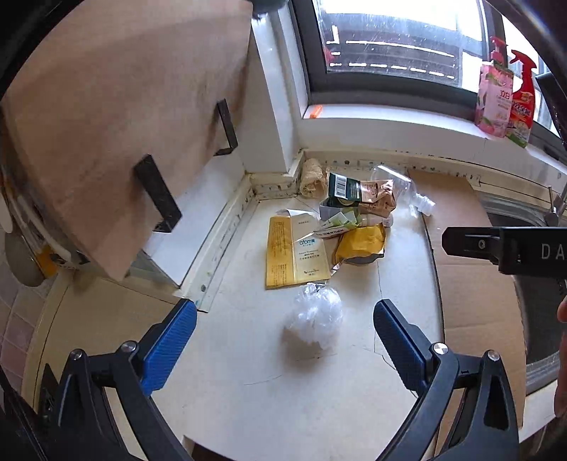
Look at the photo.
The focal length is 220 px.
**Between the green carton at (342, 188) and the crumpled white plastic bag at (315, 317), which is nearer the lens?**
crumpled white plastic bag

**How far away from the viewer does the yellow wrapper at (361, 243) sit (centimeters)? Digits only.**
26.8

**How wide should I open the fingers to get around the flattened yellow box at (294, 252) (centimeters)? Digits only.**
8.5

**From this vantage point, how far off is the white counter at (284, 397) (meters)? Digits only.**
0.198

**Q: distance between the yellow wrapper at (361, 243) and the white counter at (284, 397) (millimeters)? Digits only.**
209

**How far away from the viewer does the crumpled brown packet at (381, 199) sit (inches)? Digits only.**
11.5

